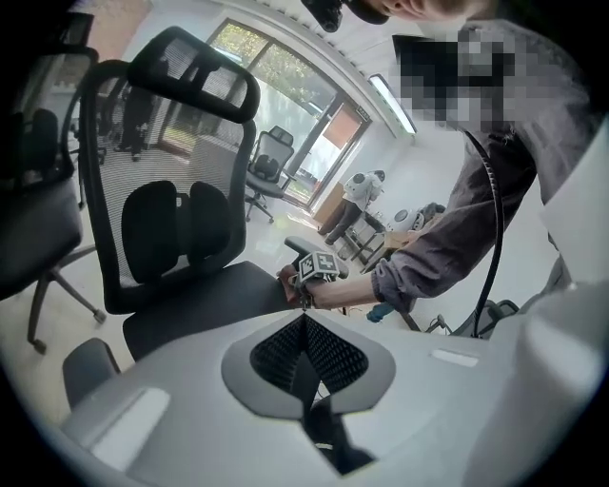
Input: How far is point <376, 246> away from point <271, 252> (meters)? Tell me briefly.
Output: From point <376, 246> to point <271, 252> it is 2.08 m.
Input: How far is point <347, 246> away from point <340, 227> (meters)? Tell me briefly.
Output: From point <347, 246> to point <340, 227> it is 0.51 m.
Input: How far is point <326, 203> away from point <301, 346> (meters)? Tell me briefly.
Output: From point <326, 203> to point <301, 346> it is 3.31 m.
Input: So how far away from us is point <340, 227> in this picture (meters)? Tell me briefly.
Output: Relative to the camera, point <340, 227> sits at a depth of 2.55 m.
